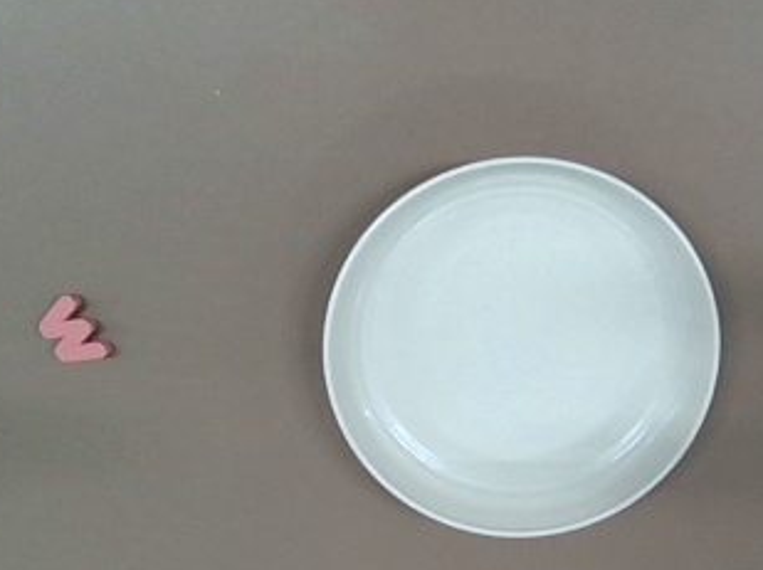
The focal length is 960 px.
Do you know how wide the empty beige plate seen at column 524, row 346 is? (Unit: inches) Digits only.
7.9
